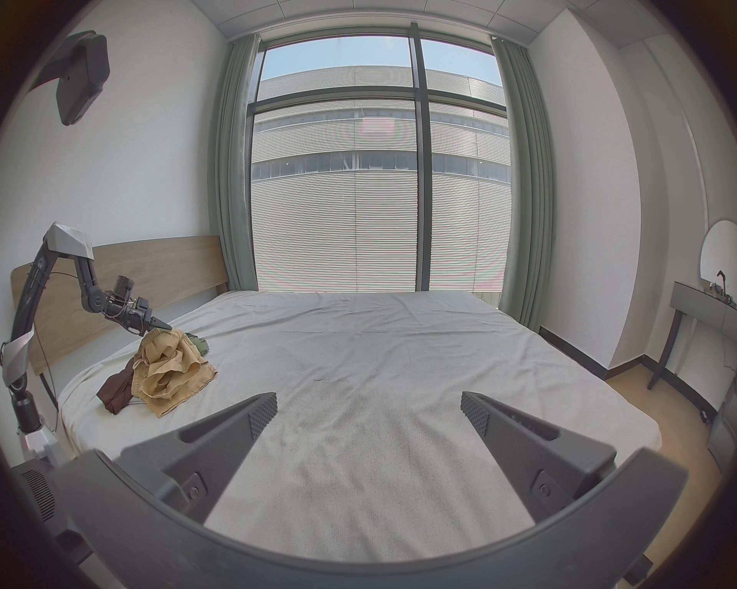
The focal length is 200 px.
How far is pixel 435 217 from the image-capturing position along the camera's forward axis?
4.585ft

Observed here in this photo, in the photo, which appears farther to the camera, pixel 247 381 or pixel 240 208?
pixel 240 208

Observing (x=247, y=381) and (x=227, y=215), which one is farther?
(x=227, y=215)

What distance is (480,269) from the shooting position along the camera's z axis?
147.9 centimetres

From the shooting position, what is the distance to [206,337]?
73.0 cm

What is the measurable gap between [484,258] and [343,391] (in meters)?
1.500

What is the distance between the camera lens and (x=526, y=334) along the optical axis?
73.6 centimetres

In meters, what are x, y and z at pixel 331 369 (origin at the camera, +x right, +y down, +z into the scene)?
(-0.112, 0.230, 0.584)

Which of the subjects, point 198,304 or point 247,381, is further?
point 198,304

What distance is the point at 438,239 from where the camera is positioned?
4.705ft

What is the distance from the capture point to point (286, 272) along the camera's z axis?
1.571 metres

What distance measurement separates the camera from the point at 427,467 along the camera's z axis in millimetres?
278

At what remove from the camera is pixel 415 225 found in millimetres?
1507

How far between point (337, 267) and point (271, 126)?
55.28 inches

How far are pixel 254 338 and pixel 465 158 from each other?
1.845 m

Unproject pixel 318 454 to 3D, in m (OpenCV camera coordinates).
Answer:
(-0.097, 0.310, 0.315)

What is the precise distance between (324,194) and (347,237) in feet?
1.282

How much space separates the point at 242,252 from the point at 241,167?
0.674 m

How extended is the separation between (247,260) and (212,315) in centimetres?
60.3

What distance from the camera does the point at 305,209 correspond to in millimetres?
1466

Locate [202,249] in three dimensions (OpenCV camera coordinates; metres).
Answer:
(-1.218, -0.335, 1.179)
